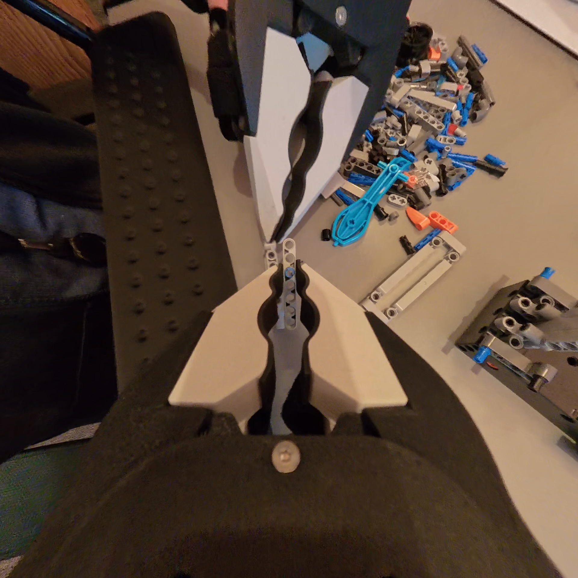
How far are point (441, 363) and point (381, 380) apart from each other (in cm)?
13.4

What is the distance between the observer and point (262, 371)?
0.07 m

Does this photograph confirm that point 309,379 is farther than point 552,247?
No

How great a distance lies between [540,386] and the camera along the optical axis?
0.13 m

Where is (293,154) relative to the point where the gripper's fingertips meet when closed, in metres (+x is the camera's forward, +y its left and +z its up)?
(0.051, -0.003, 0.098)

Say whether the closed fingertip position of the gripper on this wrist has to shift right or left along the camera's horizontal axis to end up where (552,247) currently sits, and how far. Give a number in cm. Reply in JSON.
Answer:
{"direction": "right", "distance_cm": 19.9}

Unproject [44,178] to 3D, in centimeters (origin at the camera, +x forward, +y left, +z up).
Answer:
(20.6, 20.8, 9.4)

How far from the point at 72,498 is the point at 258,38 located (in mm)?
160

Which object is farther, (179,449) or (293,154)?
(293,154)

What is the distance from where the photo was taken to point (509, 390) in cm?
16.3

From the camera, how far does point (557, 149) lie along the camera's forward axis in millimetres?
203

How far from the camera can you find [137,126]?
23.4 cm

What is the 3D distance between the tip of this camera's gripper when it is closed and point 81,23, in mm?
416

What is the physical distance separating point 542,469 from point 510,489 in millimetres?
24

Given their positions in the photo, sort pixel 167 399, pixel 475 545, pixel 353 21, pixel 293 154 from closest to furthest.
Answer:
pixel 475 545
pixel 167 399
pixel 353 21
pixel 293 154

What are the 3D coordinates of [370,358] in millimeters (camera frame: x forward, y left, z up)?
(76, -25, -22)

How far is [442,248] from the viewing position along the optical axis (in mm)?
190

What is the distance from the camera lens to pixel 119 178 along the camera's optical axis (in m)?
0.22

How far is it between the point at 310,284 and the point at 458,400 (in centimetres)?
6.7

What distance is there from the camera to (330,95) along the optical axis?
0.13 meters

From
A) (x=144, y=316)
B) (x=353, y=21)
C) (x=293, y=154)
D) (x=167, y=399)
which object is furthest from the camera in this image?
(x=293, y=154)

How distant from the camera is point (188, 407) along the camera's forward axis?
62 millimetres

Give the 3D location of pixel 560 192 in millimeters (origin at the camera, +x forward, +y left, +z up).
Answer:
(193, -217, 77)

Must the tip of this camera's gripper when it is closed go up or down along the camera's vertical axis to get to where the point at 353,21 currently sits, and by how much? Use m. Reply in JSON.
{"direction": "up", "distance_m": 0.108}

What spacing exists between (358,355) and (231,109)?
0.433 feet

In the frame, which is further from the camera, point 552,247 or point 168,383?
point 552,247

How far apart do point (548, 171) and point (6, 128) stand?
44.1cm
